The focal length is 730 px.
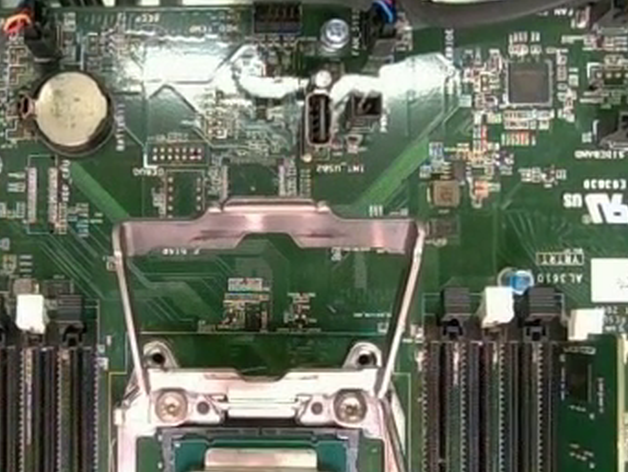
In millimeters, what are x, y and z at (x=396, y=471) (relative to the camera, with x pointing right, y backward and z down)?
(22, -190, 62)

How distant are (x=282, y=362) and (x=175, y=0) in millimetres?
110

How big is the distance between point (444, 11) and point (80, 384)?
135 mm

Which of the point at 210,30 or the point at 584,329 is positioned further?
the point at 210,30

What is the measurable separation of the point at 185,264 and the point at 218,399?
3.7 cm

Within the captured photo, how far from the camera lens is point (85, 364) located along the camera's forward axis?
185 millimetres

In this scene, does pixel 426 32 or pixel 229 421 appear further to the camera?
pixel 426 32

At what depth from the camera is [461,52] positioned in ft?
0.683

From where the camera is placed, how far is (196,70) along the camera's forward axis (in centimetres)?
20.0

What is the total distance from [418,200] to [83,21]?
0.340ft

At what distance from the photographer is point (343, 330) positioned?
19.6 centimetres

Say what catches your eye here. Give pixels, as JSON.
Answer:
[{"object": "cpu cover", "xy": [260, 225]}]

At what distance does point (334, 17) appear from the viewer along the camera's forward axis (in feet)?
0.675

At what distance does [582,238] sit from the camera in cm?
20.5

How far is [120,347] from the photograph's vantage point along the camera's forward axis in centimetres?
18.9

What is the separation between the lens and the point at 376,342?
19.6 centimetres

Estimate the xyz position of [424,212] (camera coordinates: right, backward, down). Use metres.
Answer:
(0.029, -0.202, -0.006)
